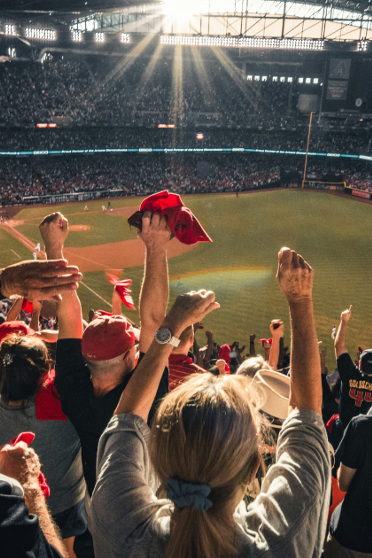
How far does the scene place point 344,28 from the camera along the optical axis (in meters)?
48.7

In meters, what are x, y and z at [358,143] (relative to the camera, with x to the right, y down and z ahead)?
(19.51, -15.29, 48.88)

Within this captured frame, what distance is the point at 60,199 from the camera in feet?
132

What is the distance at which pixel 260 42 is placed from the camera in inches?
1955

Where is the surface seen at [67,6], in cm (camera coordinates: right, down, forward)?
(-905, -2086, 3312)

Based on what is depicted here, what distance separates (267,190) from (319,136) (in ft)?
38.8

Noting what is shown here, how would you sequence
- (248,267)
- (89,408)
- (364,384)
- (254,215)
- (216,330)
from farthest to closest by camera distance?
(254,215) → (248,267) → (216,330) → (364,384) → (89,408)

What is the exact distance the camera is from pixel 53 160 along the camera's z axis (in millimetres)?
45406

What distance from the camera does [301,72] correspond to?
167 ft

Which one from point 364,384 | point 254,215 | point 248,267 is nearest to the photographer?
point 364,384

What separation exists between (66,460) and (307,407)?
7.29ft

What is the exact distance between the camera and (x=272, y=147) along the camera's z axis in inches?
1976

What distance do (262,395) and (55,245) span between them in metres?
2.11

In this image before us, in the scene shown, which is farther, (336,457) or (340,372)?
(340,372)

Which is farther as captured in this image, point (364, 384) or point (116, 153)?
point (116, 153)

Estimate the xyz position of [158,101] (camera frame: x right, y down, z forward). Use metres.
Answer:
(-3.26, -21.22, 51.69)

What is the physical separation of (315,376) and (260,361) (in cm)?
144

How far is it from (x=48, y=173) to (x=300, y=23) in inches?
1259

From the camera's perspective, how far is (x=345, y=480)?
311 cm

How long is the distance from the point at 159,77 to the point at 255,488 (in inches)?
2252

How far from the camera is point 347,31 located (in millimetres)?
48781

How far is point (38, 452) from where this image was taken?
3.28 m

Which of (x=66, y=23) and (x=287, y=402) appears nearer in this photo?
(x=287, y=402)
